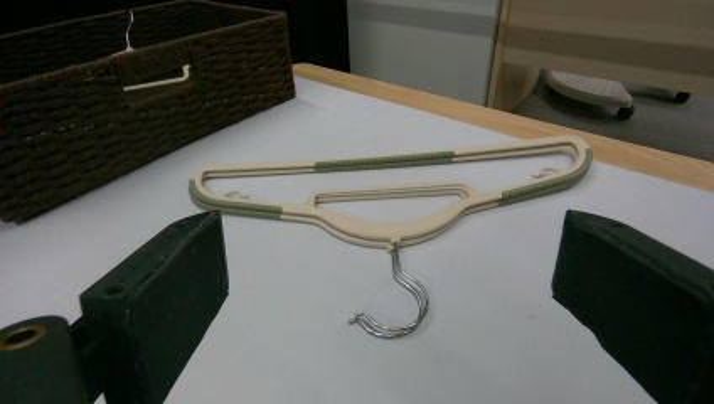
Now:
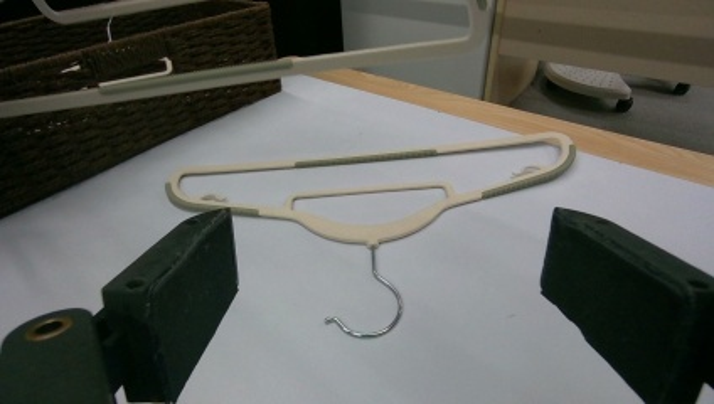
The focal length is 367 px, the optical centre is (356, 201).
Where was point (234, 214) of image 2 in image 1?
[256, 217]
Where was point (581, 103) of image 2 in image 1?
[583, 111]
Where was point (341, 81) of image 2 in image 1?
[352, 88]
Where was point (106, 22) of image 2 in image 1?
[125, 29]
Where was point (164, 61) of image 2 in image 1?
[182, 68]
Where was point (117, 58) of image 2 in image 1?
[142, 65]
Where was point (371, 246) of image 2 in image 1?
[391, 249]
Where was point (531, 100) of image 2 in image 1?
[533, 107]
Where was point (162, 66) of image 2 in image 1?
[180, 72]
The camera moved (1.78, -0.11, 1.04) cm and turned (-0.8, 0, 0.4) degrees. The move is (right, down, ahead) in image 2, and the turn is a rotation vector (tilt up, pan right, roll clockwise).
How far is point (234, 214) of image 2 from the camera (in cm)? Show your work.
Same point in image 1: (256, 217)
Lens distortion: small
Corrected for the turn = (256, 217) rotated by (0.8, 0, -0.4) degrees = (256, 213)
Parallax in x = 256 - 234 = 22 px
Pixels from centre = 256 - 356 = -100 px
Depth = (focal length * move right - pixels from centre * move ahead) / parallax = (367 * 1.78 - (-100) * 1.04) / 22 = (653.26 - (-104)) / 22 = 757.26 / 22 = 34.4 cm
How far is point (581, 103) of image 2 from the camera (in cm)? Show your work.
Same point in image 1: (583, 111)
Lens distortion: small
Corrected for the turn = (583, 111) rotated by (0.8, 0, -0.4) degrees = (583, 104)
Parallax in x = 583 - 581 = 2 px, too small to triangulate
Depth ≈ 168.9 cm
